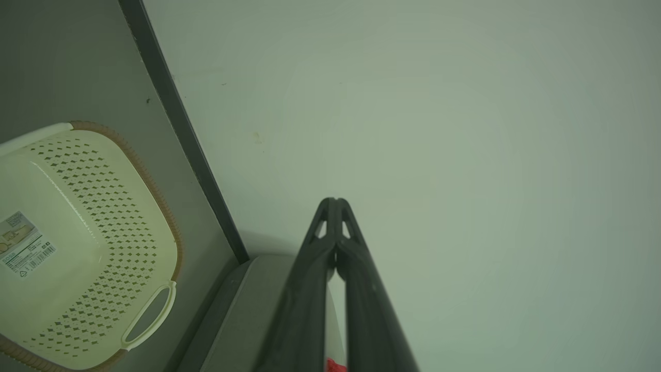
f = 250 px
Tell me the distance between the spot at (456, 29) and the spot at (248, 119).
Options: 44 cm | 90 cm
44 cm
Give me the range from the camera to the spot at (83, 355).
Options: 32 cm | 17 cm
32 cm
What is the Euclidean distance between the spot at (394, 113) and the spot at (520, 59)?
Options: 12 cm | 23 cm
23 cm
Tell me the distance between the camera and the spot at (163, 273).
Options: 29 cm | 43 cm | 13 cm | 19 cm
43 cm
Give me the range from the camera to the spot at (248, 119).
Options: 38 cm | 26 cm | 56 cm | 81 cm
56 cm
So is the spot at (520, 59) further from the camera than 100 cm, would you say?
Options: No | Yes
No
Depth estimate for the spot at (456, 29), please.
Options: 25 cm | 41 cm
41 cm
